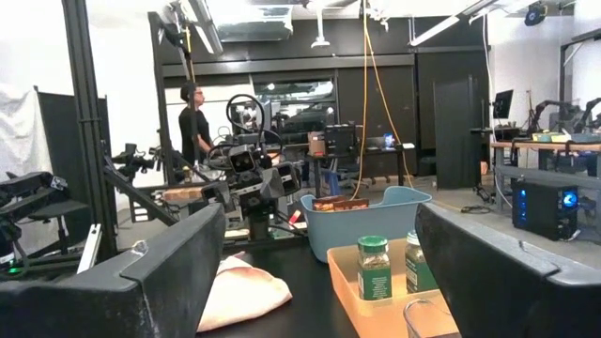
- the green-capped jar at (374, 261) distance from viewpoint (centimeters): 44
- the tiny tan-lidded jar at (420, 278) lateral offset (centimeters; use signs: + is right): 17
- depth of the tiny tan-lidded jar at (420, 278) (centimeters): 46
- the green-capped jar at (374, 261) sideways distance from gripper (centimeters; count right as positive): 10
